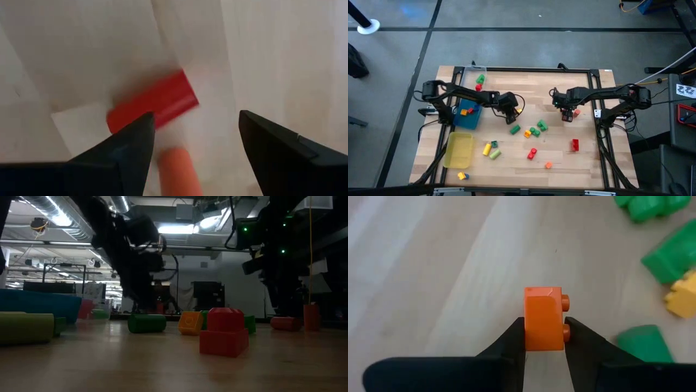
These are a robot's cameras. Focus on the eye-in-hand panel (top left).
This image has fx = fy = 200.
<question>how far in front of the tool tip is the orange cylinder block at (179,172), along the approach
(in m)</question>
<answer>0.03</answer>
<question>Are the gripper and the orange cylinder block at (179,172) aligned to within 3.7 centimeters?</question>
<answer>No</answer>
